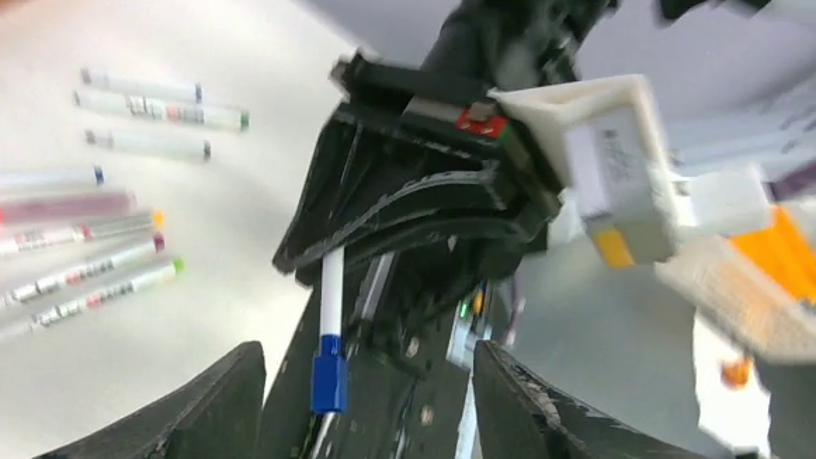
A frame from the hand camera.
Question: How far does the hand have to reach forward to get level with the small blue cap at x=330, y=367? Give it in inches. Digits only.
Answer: 1.6

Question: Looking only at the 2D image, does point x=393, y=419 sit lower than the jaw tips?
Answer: yes

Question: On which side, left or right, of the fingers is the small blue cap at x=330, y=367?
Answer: left

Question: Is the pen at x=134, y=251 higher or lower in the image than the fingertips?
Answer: higher

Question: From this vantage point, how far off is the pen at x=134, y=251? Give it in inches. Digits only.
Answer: 14.1

